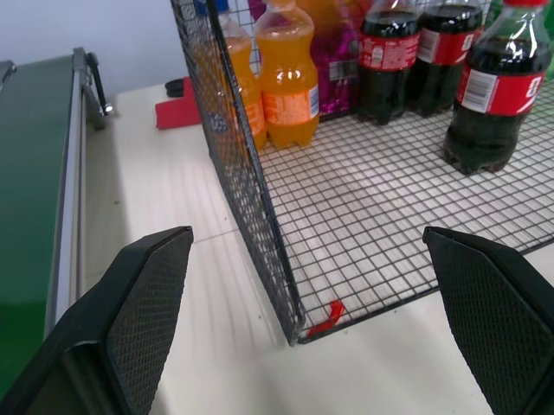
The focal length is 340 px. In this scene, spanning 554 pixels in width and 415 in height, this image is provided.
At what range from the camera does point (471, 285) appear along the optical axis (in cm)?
8.0

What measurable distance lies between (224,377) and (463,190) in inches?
10.12

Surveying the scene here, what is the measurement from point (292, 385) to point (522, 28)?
307mm

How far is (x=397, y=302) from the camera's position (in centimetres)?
23.1

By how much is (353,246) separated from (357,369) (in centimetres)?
9.8

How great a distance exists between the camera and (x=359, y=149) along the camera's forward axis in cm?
37.6

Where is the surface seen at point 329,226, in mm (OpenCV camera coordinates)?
(45, 16, 293)

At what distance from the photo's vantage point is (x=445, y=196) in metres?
0.308

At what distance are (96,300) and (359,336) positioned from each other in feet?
0.619

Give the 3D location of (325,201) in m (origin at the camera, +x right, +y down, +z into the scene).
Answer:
(0.045, -0.006, 0.318)

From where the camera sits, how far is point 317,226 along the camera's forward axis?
0.295 metres

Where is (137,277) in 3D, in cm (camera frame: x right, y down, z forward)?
(-2.8, 1.4, 6.8)

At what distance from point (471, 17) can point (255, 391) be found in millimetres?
392

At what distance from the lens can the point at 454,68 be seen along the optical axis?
1.221ft

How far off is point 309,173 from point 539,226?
0.201m

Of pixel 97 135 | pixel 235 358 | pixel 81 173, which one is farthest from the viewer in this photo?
pixel 97 135

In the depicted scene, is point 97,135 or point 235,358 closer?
point 235,358

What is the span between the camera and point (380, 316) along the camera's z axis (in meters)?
0.227

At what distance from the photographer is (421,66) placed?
382 millimetres

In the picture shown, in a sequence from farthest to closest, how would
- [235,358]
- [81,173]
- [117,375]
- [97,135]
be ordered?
[97,135]
[81,173]
[235,358]
[117,375]

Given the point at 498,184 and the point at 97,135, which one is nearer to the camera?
the point at 498,184

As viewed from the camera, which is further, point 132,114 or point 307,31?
point 132,114

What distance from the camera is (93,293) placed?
0.212 ft
